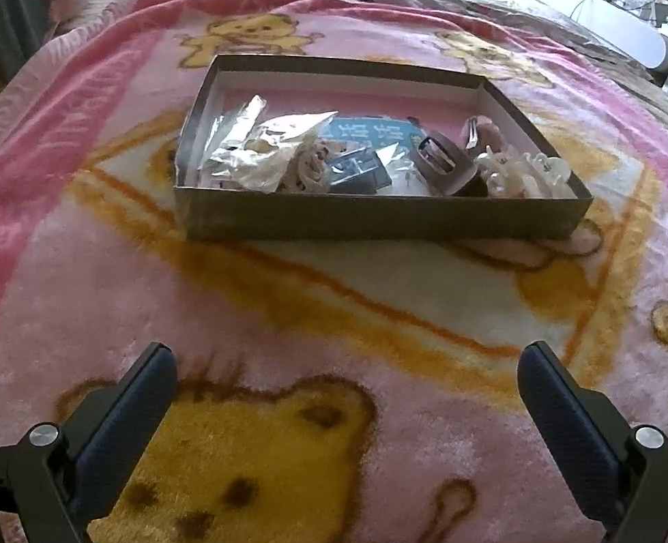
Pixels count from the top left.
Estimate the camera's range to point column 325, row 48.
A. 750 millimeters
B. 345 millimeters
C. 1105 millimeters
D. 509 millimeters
D
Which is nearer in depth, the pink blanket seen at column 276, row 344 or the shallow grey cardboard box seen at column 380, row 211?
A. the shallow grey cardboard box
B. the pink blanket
B
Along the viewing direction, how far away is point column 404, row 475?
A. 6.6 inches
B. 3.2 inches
A
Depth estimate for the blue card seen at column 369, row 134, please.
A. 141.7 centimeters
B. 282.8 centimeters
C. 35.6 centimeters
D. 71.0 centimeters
C
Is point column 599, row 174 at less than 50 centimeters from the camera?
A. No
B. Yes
B
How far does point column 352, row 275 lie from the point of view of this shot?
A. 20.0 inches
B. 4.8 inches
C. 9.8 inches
C
